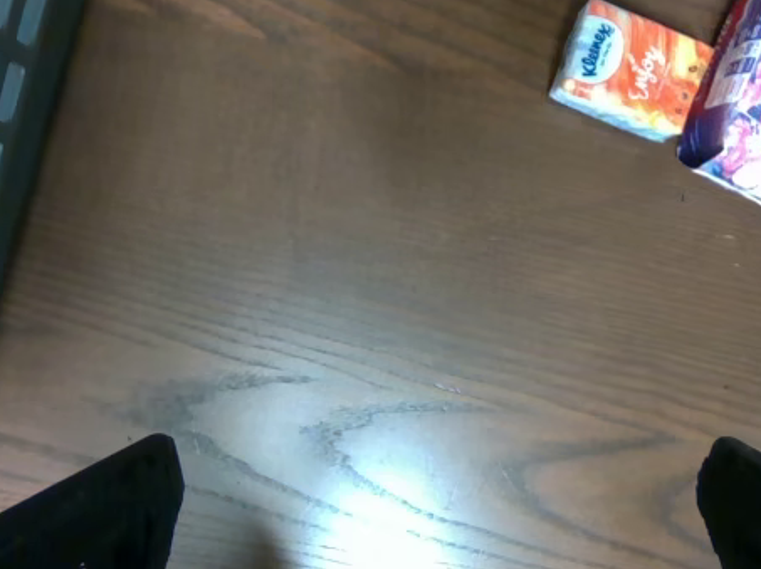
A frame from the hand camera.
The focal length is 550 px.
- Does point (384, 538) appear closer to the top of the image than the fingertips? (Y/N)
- N.
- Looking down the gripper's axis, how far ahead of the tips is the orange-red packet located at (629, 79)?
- About 9.3 inches.
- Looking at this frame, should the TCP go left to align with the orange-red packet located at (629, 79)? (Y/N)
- N
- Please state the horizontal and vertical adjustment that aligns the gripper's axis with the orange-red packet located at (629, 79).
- Right 4.0 inches / up 1.5 inches.
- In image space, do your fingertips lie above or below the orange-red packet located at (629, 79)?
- Below.
